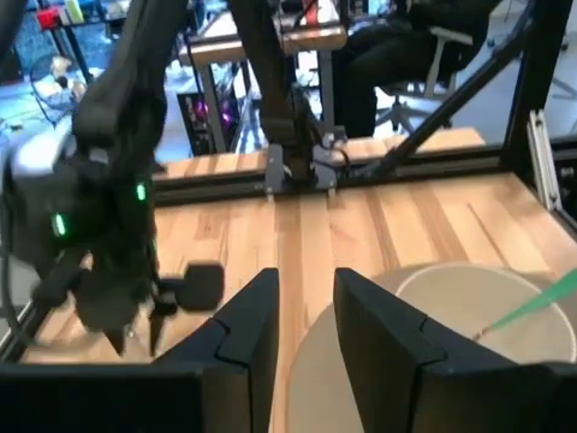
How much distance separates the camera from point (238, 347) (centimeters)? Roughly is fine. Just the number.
6
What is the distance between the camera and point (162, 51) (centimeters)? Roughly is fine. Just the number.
37
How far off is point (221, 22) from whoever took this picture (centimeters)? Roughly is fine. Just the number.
216
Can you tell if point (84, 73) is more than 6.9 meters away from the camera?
No
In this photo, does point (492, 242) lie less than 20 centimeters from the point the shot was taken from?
No
